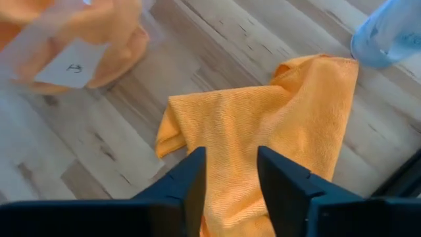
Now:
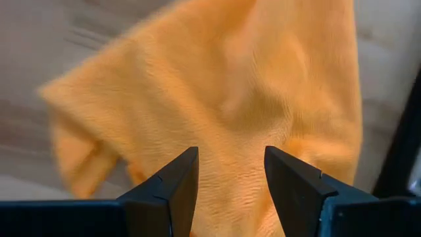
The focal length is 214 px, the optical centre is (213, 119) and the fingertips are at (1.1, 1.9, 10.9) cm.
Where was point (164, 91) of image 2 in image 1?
[223, 125]
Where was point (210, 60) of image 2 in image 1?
[252, 120]
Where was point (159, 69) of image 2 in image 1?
[226, 113]
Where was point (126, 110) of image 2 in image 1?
[200, 124]
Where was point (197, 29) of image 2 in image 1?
[253, 103]
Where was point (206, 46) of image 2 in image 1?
[253, 112]
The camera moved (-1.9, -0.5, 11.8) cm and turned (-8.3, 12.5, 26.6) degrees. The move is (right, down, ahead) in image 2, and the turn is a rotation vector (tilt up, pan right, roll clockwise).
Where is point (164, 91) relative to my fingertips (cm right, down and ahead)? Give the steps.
Match in image 1: (223, 125)
Lens distortion: small
Corrected for the turn = (223, 125) rotated by (8.3, -12.5, -26.6) degrees = (172, 100)
Parallax in y = 100 - 91 = 9 px, too small to triangulate
Depth by eye: about 13.1 cm
Right of the camera = (x - centre x) * depth / focal length = (164 - 213) * 13.1 / 214 = -3.0 cm
Down from the camera = (y - centre y) * depth / focal length = (91 - 119) * 13.1 / 214 = -1.7 cm
From the fingertips = (right, down, depth) - fingertips = (-3.0, -1.7, 13.1) - (1.1, 1.9, 10.9) = (-4.1, -3.6, 2.2) cm
Between the fingers? no
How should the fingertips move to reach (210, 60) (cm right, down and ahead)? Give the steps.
Match in image 1: (252, 120)
Lens distortion: small
Corrected for the turn = (252, 120) rotated by (8.3, -12.5, -26.6) degrees = (196, 83)
Parallax in y = 83 - 60 = 23 px
Pixels from centre = 83 - 119 = -36 px
Depth = (focal length * move down - pixels from centre * move ahead) / parallax = (214 * (-0.5) - (-36) * 11.8) / 23 = (-107 - (-424.8)) / 23 = 317.8 / 23 = 13.8 cm
Right of the camera = (x - centre x) * depth / focal length = (210 - 213) * 13.8 / 214 = -0.2 cm
Down from the camera = (y - centre y) * depth / focal length = (60 - 119) * 13.8 / 214 = -3.8 cm
From the fingertips = (right, down, depth) - fingertips = (-0.2, -3.8, 13.8) - (1.1, 1.9, 10.9) = (-1.3, -5.7, 2.9) cm
Between the fingers? no
